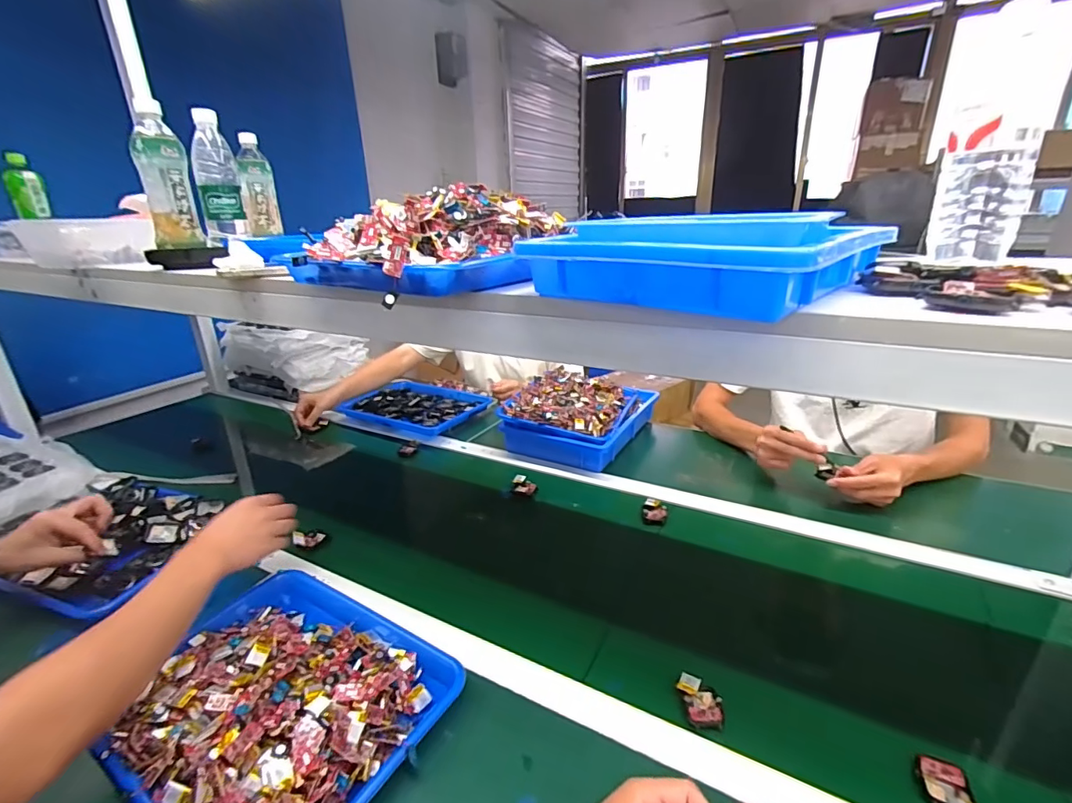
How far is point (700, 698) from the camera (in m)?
0.50
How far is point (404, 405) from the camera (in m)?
1.26
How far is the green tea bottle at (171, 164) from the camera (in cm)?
71.3
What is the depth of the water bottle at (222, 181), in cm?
80.2
